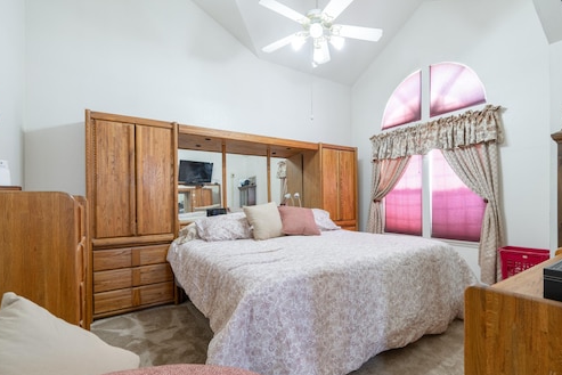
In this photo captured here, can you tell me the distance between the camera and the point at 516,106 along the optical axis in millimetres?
2702

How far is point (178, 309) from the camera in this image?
288 centimetres

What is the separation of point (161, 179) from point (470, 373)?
2.96m

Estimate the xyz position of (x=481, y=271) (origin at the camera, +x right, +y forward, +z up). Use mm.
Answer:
(2268, 2842, -950)

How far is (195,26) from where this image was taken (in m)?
3.66

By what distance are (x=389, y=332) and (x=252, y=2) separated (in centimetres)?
365

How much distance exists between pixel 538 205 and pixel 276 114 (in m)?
3.40

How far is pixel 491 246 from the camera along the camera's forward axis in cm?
276

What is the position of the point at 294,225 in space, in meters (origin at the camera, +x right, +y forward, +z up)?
(0.17, 3.05, -0.42)

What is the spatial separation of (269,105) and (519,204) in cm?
336

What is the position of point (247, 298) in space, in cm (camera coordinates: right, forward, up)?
(-15, 137, -54)

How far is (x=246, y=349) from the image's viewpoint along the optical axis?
4.54 feet

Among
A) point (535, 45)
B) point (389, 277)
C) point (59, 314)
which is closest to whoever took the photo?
point (59, 314)

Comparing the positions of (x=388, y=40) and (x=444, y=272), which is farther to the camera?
(x=388, y=40)

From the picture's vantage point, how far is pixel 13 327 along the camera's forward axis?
670 mm

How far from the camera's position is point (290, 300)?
1.42 m

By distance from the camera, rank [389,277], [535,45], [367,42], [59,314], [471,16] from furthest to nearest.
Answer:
[367,42] → [471,16] → [535,45] → [389,277] → [59,314]

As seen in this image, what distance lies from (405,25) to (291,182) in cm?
277

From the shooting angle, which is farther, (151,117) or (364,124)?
(364,124)

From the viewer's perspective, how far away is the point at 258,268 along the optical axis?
64.8 inches

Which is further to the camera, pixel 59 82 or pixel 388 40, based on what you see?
pixel 388 40

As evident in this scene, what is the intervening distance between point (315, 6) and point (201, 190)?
8.61ft

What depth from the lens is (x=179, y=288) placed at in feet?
9.96
